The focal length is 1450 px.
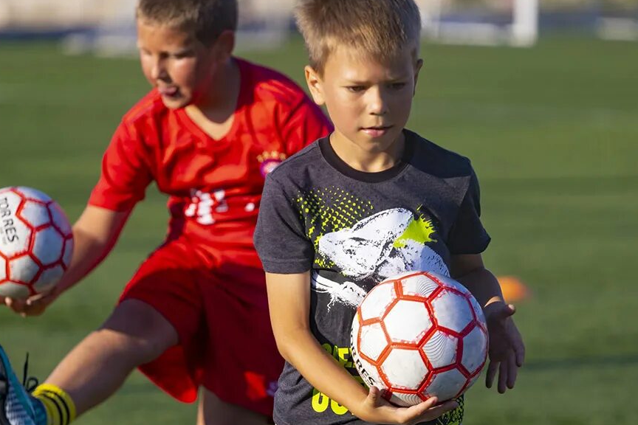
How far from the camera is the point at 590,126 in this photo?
1569 centimetres

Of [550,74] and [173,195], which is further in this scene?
[550,74]

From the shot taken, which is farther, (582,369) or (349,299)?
(582,369)

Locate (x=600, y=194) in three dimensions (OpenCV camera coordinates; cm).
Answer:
(212, -14, 1095)

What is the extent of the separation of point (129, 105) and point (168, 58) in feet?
43.8

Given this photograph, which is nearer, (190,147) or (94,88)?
(190,147)

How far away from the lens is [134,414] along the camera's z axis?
553 centimetres

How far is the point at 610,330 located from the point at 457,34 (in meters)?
27.0

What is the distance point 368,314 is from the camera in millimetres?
3103

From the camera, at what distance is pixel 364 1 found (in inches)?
127

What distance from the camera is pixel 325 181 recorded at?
326cm

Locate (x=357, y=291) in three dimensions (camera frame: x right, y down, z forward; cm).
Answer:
(9, 18, 323)

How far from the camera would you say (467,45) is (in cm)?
3130

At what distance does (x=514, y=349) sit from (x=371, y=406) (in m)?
0.49

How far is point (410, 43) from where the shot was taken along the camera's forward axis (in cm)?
321

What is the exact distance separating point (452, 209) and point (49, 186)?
7937 millimetres

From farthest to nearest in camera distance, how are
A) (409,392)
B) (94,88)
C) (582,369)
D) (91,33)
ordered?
(91,33)
(94,88)
(582,369)
(409,392)

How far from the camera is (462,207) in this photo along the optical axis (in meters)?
3.34

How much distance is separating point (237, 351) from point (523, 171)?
26.3ft

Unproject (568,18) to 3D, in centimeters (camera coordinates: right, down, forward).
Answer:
(536, -417, 3104)

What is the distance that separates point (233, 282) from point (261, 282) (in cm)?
9

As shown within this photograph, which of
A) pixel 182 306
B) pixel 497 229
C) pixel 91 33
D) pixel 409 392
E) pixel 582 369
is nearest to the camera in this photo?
pixel 409 392

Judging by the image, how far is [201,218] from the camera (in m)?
4.55
